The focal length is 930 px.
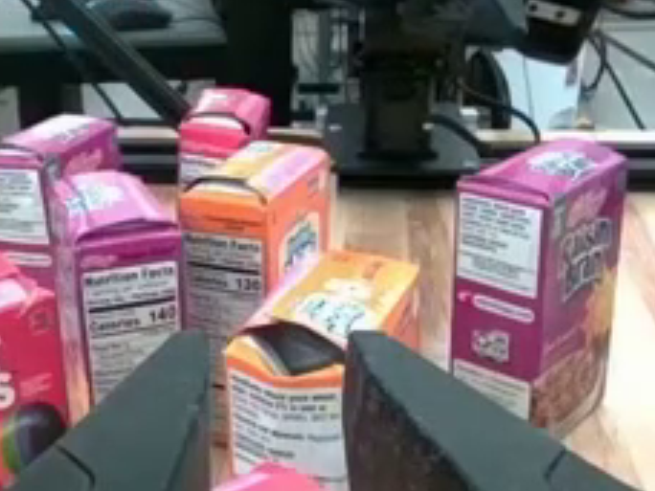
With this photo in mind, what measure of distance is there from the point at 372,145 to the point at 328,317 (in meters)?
0.472

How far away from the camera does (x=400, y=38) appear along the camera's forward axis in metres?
0.717

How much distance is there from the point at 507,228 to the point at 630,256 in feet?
0.730

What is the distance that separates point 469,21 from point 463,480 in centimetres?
51.7

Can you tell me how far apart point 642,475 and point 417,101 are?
1.343ft

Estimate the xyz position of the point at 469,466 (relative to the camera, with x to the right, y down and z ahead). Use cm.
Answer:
(1.1, 1.7, 7.4)

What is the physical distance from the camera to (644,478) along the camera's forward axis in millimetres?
393

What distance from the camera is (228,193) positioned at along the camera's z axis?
381 millimetres

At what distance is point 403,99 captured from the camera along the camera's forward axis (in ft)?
2.430

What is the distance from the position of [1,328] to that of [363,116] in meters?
0.502

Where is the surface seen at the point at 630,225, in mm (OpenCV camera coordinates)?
(193, -14, 635)

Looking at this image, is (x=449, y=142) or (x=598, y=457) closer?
(x=598, y=457)

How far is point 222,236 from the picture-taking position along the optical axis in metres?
0.387

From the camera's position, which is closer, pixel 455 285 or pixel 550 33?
pixel 455 285

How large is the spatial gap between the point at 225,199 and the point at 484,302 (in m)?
0.121

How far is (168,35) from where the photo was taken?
3.580 ft

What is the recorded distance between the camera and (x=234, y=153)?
15.78 inches

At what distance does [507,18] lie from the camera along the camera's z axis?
21.35 inches

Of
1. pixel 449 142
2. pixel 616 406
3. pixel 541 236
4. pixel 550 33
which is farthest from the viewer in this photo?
pixel 449 142

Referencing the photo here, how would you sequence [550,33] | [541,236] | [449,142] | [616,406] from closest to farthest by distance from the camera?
[541,236], [616,406], [550,33], [449,142]

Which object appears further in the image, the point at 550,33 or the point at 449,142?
the point at 449,142

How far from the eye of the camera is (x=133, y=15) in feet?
3.544

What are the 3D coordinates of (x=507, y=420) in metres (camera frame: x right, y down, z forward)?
(0.015, 0.015, 0.083)
